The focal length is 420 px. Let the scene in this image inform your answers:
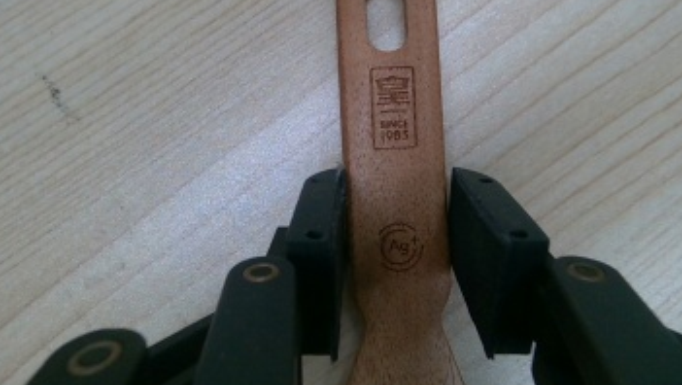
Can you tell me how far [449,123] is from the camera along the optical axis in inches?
4.34

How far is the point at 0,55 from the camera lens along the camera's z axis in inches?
4.57

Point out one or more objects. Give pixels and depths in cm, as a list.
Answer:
- wooden spoon (393, 131): 8.9 cm

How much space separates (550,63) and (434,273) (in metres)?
0.066

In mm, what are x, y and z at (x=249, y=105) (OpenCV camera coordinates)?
(-24, -23, 113)

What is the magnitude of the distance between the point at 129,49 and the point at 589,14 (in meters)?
0.124

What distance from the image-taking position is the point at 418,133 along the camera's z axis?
8.9cm

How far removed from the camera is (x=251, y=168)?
0.113 meters

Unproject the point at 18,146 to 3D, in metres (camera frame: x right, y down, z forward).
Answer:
(-0.088, -0.013, 0.116)

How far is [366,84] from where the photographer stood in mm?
89

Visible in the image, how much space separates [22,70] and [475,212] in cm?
12.4

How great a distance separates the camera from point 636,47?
0.352 feet

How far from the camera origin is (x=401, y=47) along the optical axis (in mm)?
89

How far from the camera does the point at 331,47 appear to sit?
0.111m

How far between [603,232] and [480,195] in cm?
5.1
